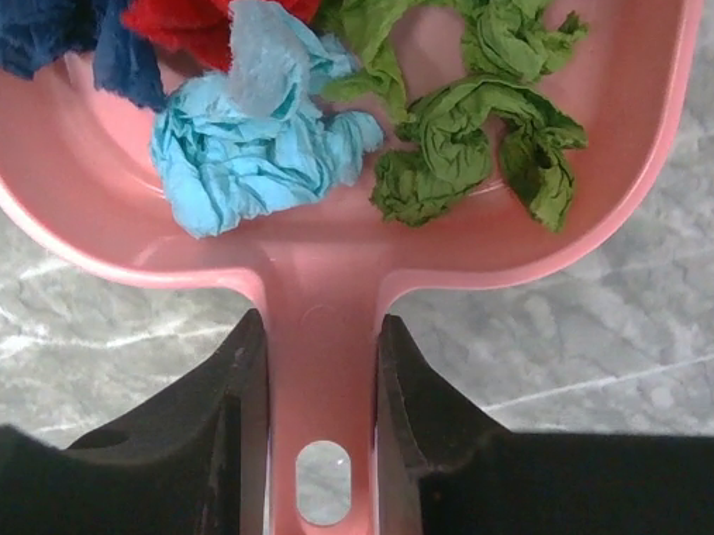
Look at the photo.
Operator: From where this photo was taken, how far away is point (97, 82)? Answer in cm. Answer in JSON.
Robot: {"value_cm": 10.8}
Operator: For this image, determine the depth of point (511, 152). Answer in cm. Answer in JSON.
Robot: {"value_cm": 13.7}
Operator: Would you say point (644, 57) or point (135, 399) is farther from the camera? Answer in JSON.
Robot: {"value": "point (135, 399)"}
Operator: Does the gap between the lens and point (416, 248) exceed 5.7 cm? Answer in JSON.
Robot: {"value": true}
